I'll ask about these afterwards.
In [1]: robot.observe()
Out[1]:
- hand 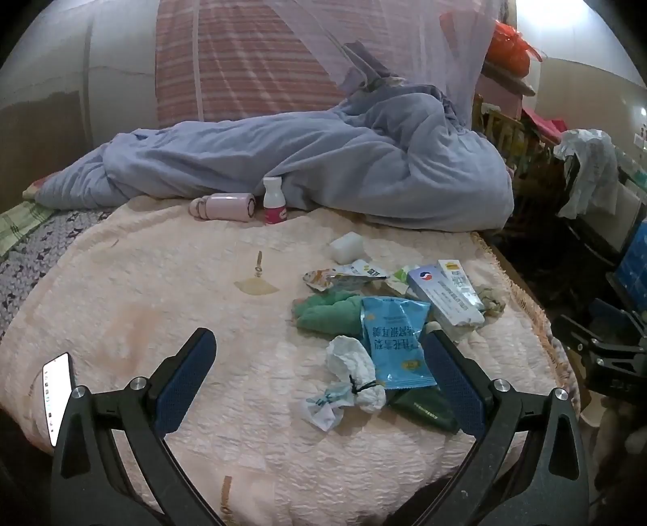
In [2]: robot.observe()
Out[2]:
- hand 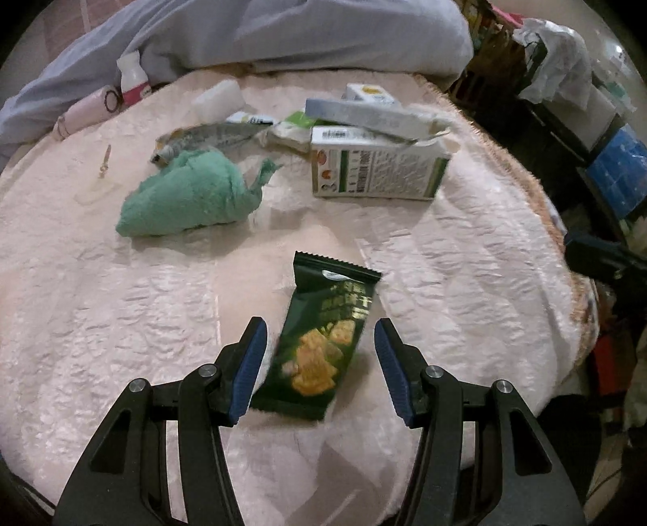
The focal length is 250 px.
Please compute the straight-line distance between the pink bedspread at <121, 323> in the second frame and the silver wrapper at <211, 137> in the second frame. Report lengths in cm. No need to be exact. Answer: 17 centimetres
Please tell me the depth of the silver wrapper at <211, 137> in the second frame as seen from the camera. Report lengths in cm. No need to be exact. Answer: 19 centimetres
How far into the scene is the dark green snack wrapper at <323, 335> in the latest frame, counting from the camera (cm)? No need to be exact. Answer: 11 centimetres
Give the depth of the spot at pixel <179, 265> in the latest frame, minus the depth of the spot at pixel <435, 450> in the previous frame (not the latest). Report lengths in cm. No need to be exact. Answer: -3 centimetres
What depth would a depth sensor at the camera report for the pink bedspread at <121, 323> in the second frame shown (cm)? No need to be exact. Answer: 13 centimetres
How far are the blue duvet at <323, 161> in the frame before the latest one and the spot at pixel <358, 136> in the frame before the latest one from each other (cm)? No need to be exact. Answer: 10 centimetres
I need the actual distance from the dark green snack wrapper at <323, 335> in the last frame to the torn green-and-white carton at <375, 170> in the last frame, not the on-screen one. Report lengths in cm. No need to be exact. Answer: 12 centimetres
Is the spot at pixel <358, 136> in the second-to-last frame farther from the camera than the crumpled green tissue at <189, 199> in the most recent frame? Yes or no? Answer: yes
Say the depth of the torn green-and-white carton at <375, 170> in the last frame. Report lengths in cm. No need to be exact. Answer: 17 centimetres
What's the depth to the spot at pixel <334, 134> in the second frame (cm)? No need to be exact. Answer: 16 centimetres
